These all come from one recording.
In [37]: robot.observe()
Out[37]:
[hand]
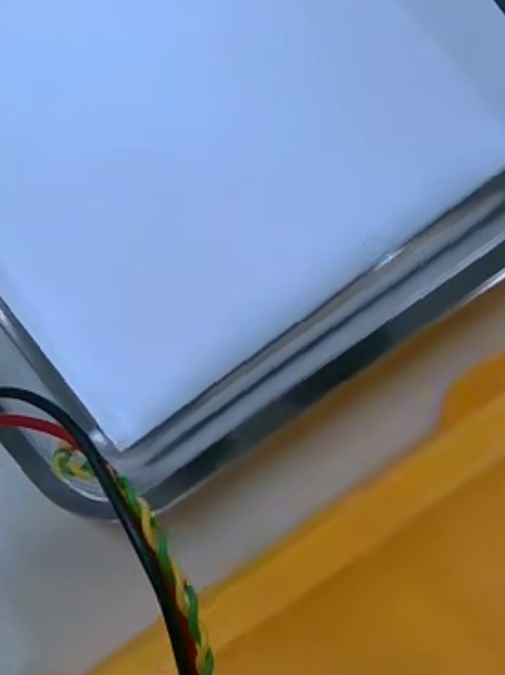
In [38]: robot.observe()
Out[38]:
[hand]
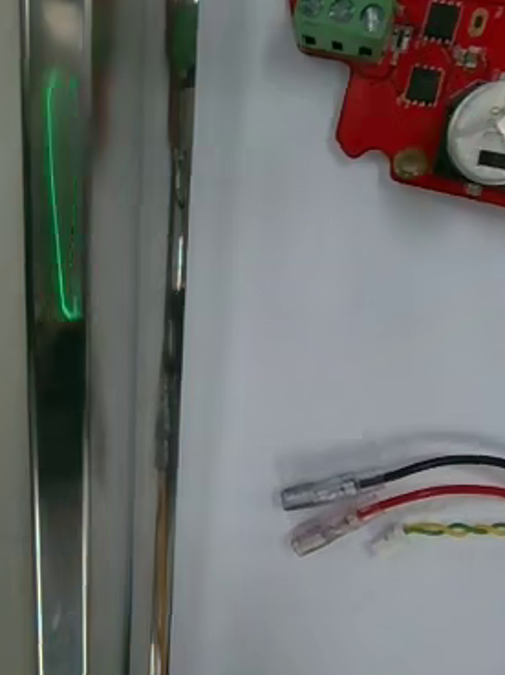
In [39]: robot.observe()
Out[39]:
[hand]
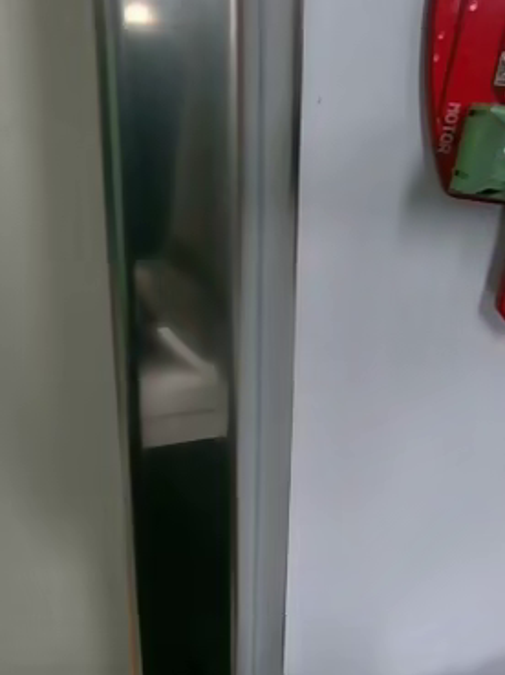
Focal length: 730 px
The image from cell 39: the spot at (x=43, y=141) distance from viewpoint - 9.8 cm
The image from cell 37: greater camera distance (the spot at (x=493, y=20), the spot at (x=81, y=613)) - The spot at (x=81, y=613)
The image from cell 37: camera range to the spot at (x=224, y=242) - 28.1 cm
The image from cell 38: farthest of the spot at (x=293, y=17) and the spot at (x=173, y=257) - The spot at (x=173, y=257)
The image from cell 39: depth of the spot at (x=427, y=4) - 10.4 cm
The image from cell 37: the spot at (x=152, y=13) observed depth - 27.0 cm
